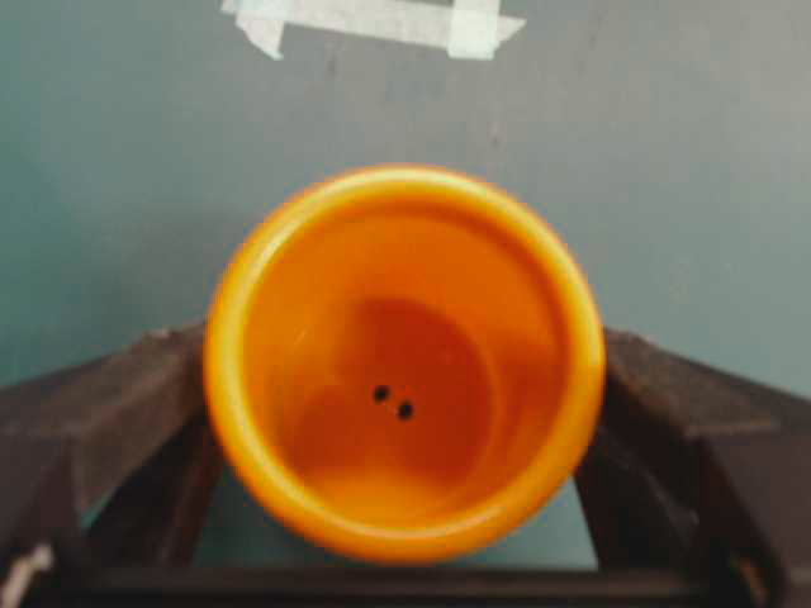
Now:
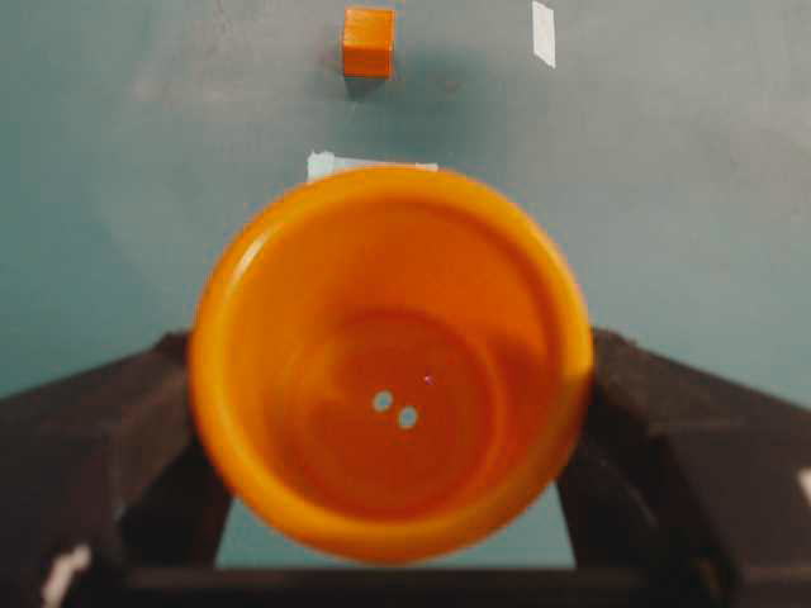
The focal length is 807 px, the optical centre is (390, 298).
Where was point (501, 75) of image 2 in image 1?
out of view
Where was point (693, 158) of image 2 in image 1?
out of view
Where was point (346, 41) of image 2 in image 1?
out of view
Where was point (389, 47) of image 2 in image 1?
out of view
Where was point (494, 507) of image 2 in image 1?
moved
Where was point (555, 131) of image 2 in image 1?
out of view
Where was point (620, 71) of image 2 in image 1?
out of view
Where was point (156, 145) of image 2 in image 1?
out of view
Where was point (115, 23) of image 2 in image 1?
out of view
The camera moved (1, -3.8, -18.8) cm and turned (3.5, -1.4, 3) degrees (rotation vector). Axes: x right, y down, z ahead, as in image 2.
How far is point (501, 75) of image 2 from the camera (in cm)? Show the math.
Same point in image 1: out of view, so can't triangulate
Depth ~ 43.5 cm
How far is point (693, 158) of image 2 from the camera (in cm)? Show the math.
Same point in image 1: out of view, so can't triangulate
Depth ~ 42.1 cm
